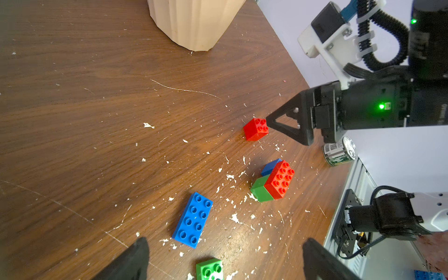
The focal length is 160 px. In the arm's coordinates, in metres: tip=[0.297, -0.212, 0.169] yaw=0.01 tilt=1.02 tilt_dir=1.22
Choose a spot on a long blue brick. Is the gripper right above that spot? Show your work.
Long blue brick: pixel (187, 233)
Where the gripper would land: (170, 235)
Offset right in the picture ≈ 0.018 m
Offset up in the picture ≈ 0.002 m
Picture right, in the arm's axes = (cos(yaw), sin(yaw)) = (cos(0.01), sin(0.01)) = (1.000, 0.010)
Picture up, in the arm's axes = (-sin(yaw), cos(yaw)) = (-0.010, 1.000)
Move = offset right × picture right + offset up × picture up = 0.018 × (1.000, 0.010) + 0.002 × (-0.010, 1.000) = (0.018, 0.002) m
Goal = tip + move = (0.297, -0.212) + (0.018, 0.002) = (0.315, -0.210) m
Distance to move = √(0.018² + 0.002²) = 0.018 m
Lined up (within 0.02 m)? 0.018 < 0.02, so yes
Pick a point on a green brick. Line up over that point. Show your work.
Green brick: pixel (209, 269)
Where the gripper would land: (170, 235)
Offset right in the picture ≈ 0.051 m
Offset up in the picture ≈ -0.038 m
Picture right, in the arm's axes = (cos(yaw), sin(yaw)) = (cos(0.01), sin(0.01)) = (1.000, 0.010)
Picture up, in the arm's axes = (-sin(yaw), cos(yaw)) = (-0.010, 1.000)
Move = offset right × picture right + offset up × picture up = 0.051 × (1.000, 0.010) + (-0.038) × (-0.010, 1.000) = (0.051, -0.037) m
Goal = tip + move = (0.297, -0.212) + (0.051, -0.037) = (0.348, -0.249) m
Distance to move = √(0.051² + (-0.037)²) = 0.063 m
Already lined up (within 0.02 m)? 0.063 ≥ 0.02, so no
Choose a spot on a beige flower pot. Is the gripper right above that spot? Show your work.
Beige flower pot: pixel (195, 21)
Where the gripper would land: (170, 235)
Offset right in the picture ≈ -0.019 m (measured in the arm's xy plane; from this camera angle, the point appears right of the landing spot)
Offset up in the picture ≈ 0.322 m
Picture right, in the arm's axes = (cos(yaw), sin(yaw)) = (cos(0.01), sin(0.01)) = (1.000, 0.010)
Picture up, in the arm's axes = (-sin(yaw), cos(yaw)) = (-0.010, 1.000)
Move = offset right × picture right + offset up × picture up = -0.019 × (1.000, 0.010) + 0.322 × (-0.010, 1.000) = (-0.022, 0.322) m
Goal = tip + move = (0.297, -0.212) + (-0.022, 0.322) = (0.275, 0.110) m
Distance to move = √((-0.022)² + 0.322²) = 0.323 m
Lined up (within 0.02 m)? 0.323 ≥ 0.02, so no
